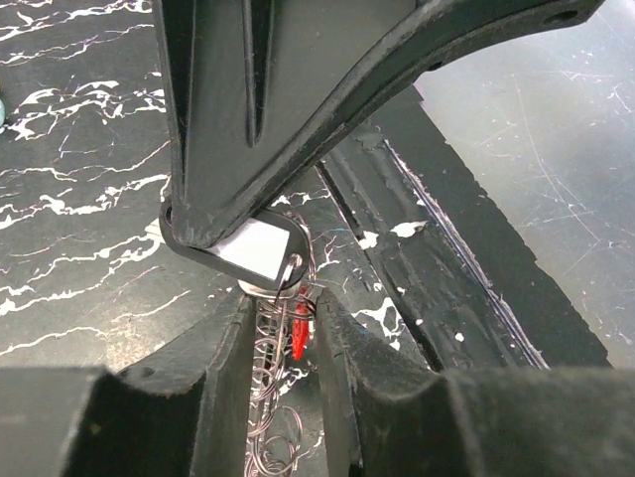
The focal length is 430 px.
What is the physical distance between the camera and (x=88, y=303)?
0.908ft

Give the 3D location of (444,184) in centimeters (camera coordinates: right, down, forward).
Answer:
(10.6, -4.6, 37.0)

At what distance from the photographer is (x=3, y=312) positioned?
10.44 inches

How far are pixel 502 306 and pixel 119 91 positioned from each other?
362 millimetres

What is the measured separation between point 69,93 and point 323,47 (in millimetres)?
348

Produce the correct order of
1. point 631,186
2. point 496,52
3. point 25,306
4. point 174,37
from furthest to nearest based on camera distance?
point 496,52, point 631,186, point 25,306, point 174,37

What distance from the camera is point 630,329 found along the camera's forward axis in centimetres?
33.1

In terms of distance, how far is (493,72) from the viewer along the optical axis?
17.93 inches

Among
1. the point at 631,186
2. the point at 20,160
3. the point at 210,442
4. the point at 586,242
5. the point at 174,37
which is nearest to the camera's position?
the point at 210,442

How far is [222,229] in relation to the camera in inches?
4.56

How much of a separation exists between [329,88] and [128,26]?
1.321 ft

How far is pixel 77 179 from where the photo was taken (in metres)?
0.32

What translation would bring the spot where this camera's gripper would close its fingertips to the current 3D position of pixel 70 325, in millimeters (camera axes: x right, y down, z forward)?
(-149, 37, 120)

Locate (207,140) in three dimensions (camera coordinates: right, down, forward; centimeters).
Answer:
(-2.9, -2.6, 11.2)

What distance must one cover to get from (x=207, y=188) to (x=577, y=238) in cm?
35.1

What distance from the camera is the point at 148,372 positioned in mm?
78

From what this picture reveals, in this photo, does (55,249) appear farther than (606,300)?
No

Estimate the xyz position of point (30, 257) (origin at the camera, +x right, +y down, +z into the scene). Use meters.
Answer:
(-0.200, 0.013, 0.285)

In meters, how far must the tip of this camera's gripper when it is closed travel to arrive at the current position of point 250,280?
0.03

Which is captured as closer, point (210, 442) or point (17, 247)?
point (210, 442)

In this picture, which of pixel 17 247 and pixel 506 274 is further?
pixel 506 274

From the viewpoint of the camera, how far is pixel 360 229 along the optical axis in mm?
341

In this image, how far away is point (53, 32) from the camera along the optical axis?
393 mm

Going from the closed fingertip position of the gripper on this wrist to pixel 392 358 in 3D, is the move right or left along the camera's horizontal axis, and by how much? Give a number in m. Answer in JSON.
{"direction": "right", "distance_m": 0.026}

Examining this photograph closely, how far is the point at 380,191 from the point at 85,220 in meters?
0.23

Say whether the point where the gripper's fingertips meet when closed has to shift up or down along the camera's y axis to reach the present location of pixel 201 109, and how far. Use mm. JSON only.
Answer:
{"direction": "up", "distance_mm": 53}

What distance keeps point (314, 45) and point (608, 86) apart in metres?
0.50
